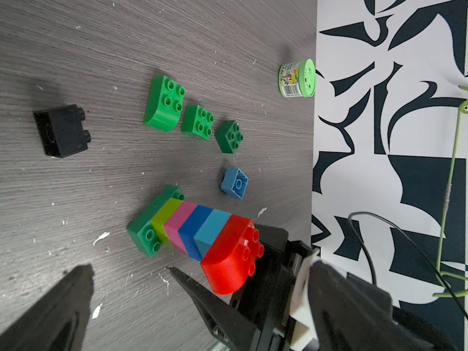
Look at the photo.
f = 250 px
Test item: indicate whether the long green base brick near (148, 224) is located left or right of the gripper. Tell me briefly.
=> Hmm, left.
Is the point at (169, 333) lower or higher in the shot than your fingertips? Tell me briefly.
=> In the shot, the point at (169, 333) appears lower than the fingertips.
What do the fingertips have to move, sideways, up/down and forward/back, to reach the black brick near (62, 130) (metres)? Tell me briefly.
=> About 0.091 meters left, 0.017 meters up and 0.090 meters forward.
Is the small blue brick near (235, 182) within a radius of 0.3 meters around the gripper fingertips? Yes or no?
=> yes
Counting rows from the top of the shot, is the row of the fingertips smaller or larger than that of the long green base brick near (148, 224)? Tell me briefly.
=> The row number is larger for the fingertips.
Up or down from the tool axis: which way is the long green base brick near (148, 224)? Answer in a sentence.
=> To aim directly at the long green base brick near (148, 224), the end effector must shift, in its own frame, down.
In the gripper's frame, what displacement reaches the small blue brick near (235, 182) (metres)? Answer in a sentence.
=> In the end effector's own frame, reaching the small blue brick near (235, 182) takes a move of 0.052 meters right, 0.121 meters down and 0.223 meters forward.
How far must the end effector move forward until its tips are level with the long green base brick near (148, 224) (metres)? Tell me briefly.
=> 0.118 meters in the pointing direction.
